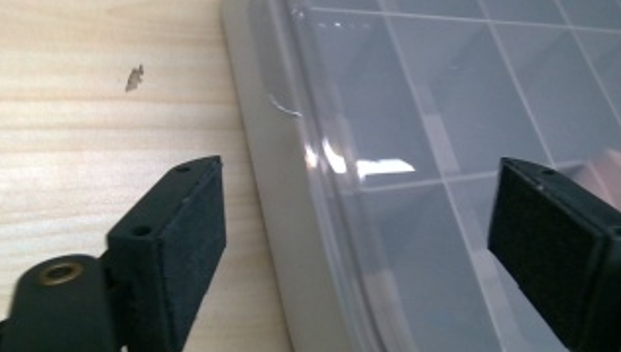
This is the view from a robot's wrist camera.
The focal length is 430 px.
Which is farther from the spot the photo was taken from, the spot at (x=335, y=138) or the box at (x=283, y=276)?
The box at (x=283, y=276) is more distant.

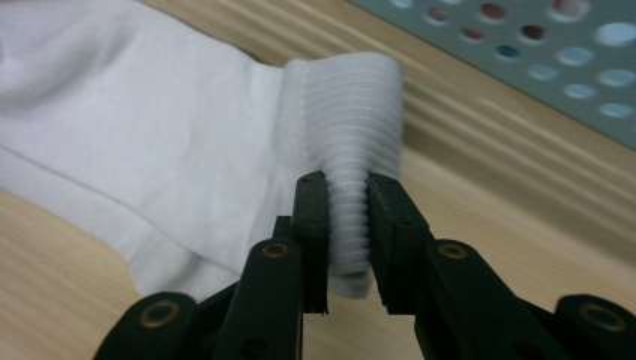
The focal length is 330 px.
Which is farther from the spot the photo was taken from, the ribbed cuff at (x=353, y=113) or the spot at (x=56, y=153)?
The spot at (x=56, y=153) is more distant.

